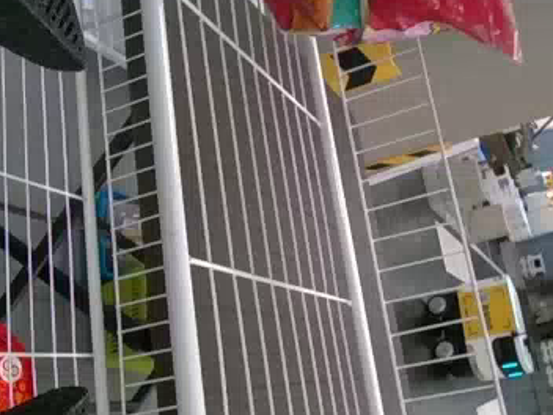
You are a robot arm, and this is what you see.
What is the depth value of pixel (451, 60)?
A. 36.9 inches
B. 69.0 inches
B.
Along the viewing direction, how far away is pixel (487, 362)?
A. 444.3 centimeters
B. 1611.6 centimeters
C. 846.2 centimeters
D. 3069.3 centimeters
A.
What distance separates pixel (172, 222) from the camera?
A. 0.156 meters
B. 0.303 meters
B.
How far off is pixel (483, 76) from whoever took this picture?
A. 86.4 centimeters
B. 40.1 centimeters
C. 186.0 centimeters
C.
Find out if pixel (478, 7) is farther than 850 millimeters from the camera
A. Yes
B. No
B.
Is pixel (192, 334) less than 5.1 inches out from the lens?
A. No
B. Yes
A.
